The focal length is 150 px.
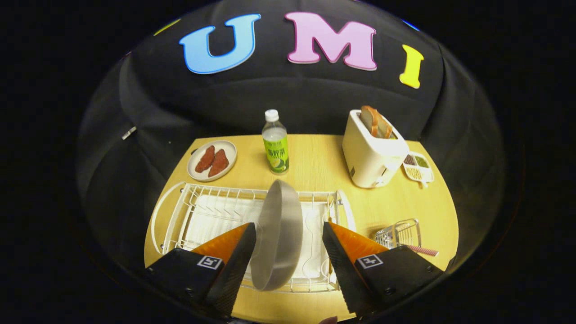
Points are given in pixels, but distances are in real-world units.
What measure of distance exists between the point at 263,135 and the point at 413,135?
35.36 inches

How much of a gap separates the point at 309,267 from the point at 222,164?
407 millimetres

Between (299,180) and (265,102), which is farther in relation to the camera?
(265,102)

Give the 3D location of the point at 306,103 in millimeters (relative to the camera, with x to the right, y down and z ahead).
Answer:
(56, -284, 515)

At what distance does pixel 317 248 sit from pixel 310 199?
143 millimetres

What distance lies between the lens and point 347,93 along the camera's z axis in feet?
1.573

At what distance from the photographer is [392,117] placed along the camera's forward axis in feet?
1.853

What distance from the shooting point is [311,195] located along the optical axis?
0.311 meters

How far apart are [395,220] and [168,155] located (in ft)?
3.413

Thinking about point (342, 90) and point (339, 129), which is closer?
point (342, 90)

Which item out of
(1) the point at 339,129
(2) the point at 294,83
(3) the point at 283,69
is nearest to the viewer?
(3) the point at 283,69

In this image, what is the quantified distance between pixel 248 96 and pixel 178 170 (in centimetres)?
42.5

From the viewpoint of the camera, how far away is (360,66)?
37.7cm

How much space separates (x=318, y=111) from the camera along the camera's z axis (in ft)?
1.793

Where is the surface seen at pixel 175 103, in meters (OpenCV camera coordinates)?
(-0.519, -0.330, 0.437)

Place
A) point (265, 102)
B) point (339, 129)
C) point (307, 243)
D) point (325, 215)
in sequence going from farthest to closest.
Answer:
point (339, 129), point (265, 102), point (325, 215), point (307, 243)

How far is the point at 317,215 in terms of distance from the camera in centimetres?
32.6

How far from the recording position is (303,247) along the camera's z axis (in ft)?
0.891

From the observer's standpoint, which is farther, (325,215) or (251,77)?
(251,77)

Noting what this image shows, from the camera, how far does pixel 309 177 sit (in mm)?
422

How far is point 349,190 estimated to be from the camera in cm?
38.1

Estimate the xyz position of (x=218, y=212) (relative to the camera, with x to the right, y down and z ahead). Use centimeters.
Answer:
(-18.6, 13.0, 32.4)
